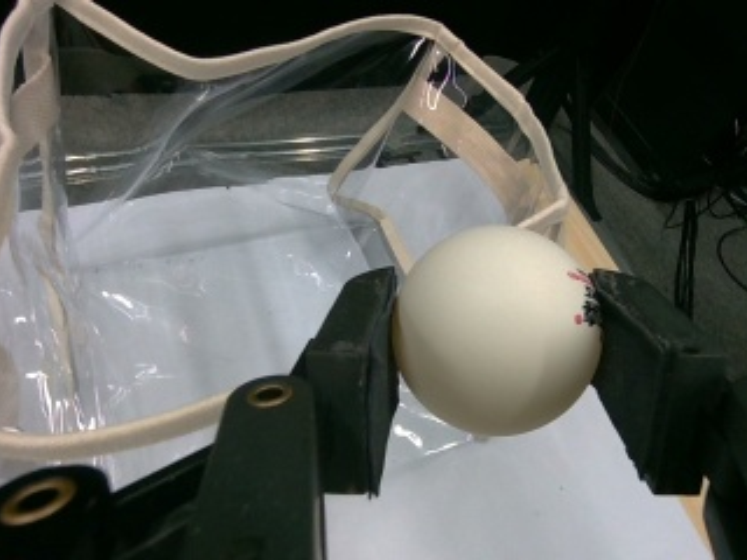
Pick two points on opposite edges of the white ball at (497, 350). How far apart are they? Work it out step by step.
Real size ≈ 3.8 cm
Edge pixels: (497, 227), (497, 435)
Size in the image = 435 - 227 = 208 px
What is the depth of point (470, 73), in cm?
31.6
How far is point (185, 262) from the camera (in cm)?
37.9
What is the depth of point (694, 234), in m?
1.524
